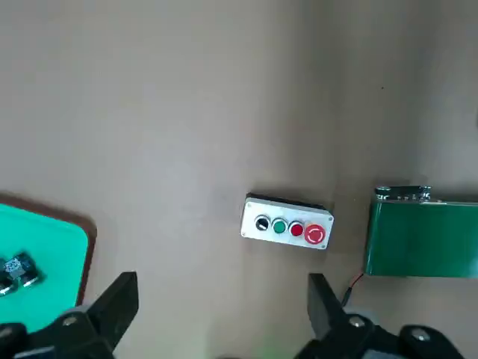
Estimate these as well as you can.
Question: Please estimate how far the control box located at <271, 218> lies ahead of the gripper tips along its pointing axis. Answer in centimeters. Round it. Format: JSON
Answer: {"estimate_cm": 39}

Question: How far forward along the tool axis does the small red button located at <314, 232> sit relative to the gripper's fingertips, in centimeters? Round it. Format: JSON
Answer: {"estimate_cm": 38}

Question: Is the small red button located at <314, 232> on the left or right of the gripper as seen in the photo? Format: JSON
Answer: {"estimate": "right"}

